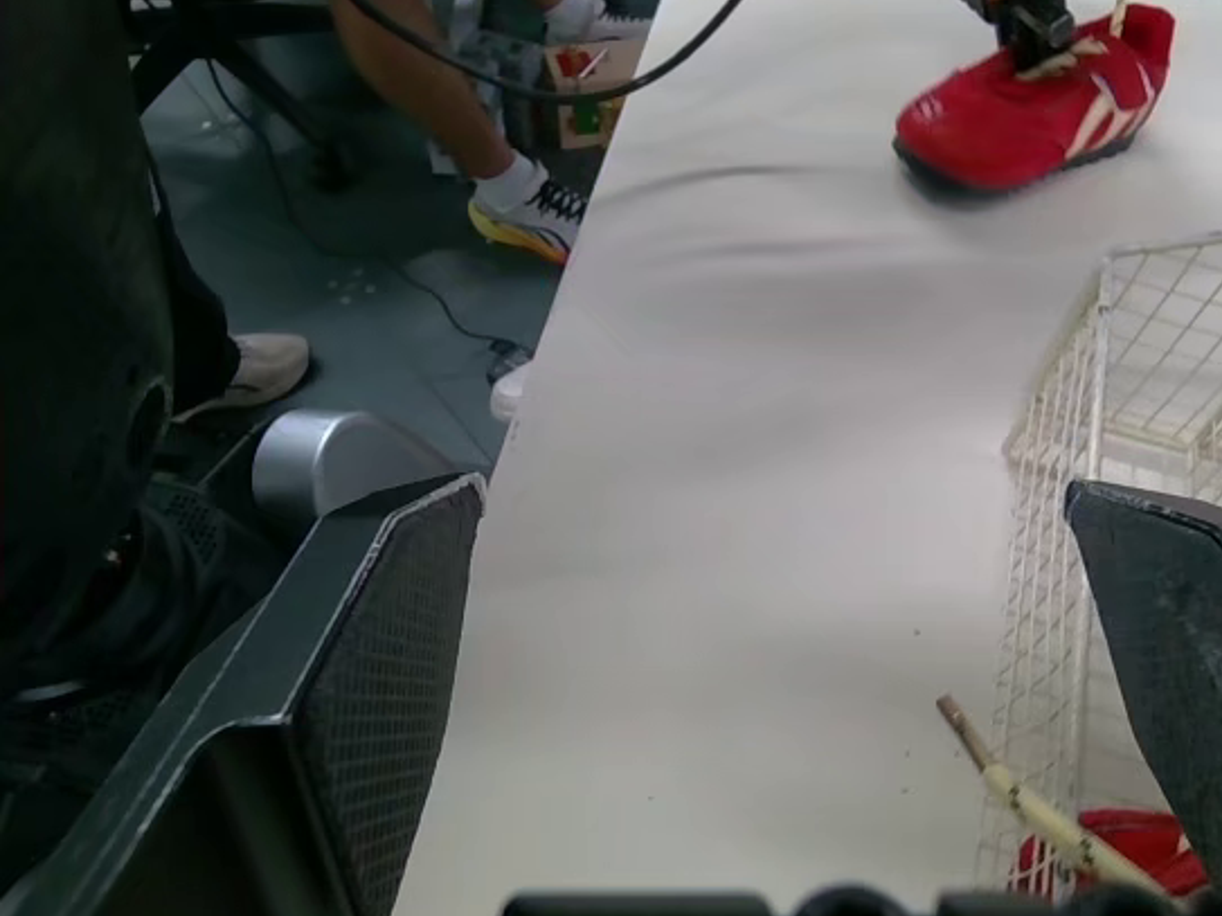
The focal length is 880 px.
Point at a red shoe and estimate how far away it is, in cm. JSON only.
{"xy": [993, 129], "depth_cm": 41.5}
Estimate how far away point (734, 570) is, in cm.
31.9
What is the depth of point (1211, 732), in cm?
7.3
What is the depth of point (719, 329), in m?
0.383
